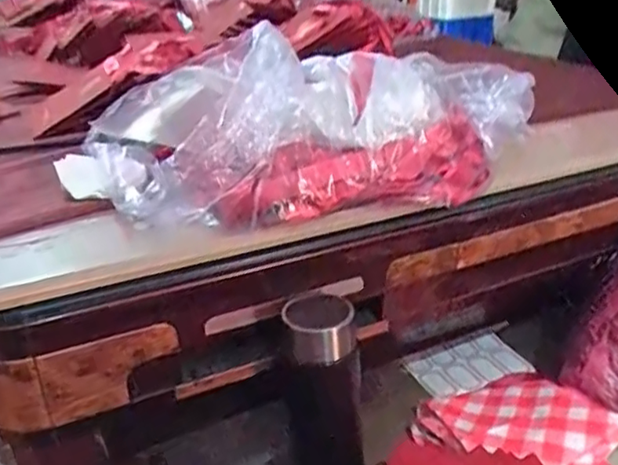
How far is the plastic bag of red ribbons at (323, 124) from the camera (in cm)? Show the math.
Edge pixels: (92, 124), (527, 124)
Actual span: about 38.3 cm
Apparent span = 527 - 92 = 435 px
Focal length: about 620 px
Distance = focal length * actual span / apparent span = 620 * 38.3 / 435 = 54.6 cm
